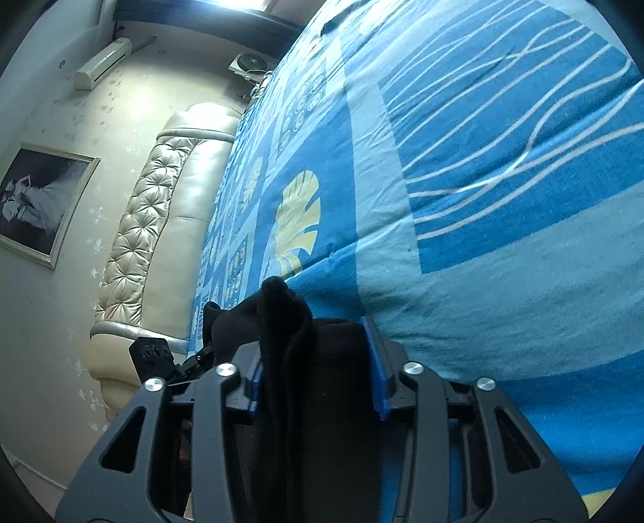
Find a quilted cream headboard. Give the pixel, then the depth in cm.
x=161, y=225, 111.8 cm
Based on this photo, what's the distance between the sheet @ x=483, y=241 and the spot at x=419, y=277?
~3.3 cm
